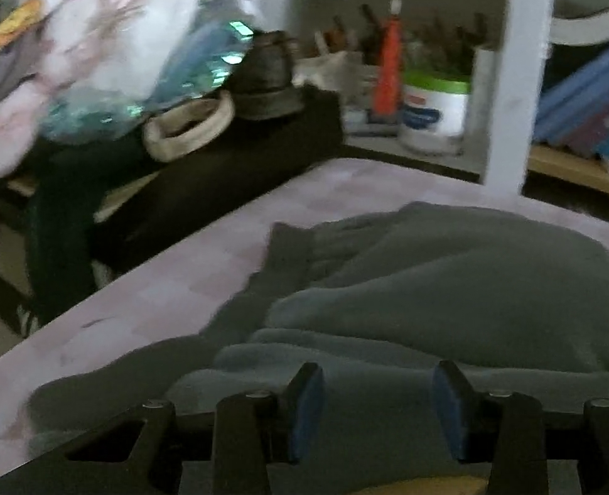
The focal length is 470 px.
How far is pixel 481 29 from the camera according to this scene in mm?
585

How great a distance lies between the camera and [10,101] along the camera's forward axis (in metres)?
0.382

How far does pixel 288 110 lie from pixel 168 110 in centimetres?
12.9

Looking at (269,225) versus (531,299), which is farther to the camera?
(269,225)

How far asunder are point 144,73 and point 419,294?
0.328 m

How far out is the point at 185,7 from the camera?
0.427 m

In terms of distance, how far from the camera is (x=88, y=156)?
1.194 feet

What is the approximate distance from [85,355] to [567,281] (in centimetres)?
25.7

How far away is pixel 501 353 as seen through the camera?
0.182 metres

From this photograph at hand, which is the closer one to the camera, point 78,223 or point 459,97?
point 78,223

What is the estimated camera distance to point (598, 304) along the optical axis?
18.2 cm

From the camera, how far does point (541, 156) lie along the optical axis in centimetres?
47.9

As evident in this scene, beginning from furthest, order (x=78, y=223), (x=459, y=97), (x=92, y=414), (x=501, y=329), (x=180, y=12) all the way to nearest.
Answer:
(x=459, y=97)
(x=180, y=12)
(x=78, y=223)
(x=501, y=329)
(x=92, y=414)

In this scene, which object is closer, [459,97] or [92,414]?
[92,414]

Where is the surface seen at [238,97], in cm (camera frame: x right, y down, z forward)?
(-7.3, -15.8, 47.8)

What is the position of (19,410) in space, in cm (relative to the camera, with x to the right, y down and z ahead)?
(-15.2, 8.1, 20.1)

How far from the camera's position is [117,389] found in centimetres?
17.6

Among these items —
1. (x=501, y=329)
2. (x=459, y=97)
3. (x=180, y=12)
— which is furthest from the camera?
(x=459, y=97)

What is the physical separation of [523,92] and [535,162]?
0.088 metres

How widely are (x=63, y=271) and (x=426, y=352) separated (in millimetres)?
316

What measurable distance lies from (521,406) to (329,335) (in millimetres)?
127

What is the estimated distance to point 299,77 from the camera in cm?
61.9

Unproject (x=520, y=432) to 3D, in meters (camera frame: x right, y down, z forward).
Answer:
(0.039, 0.035, 0.075)
